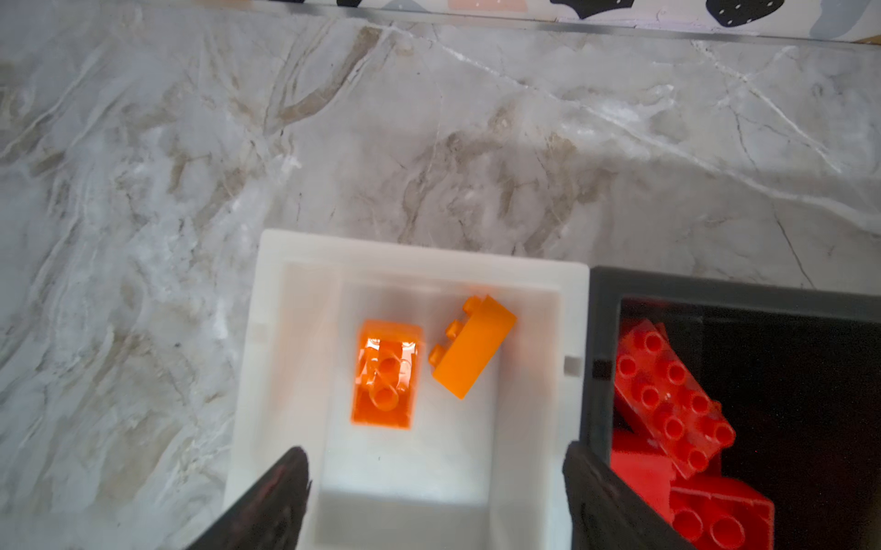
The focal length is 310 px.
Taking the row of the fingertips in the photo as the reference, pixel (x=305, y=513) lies below it.
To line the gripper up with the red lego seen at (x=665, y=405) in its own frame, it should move 108 mm to the right and 21 mm down.
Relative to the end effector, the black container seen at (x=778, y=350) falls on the right.
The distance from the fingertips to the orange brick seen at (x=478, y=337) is 71 mm.
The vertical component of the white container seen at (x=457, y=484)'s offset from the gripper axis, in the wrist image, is 88 mm down.
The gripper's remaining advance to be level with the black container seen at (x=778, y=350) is 55 mm.
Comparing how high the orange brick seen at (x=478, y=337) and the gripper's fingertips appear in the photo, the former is higher.
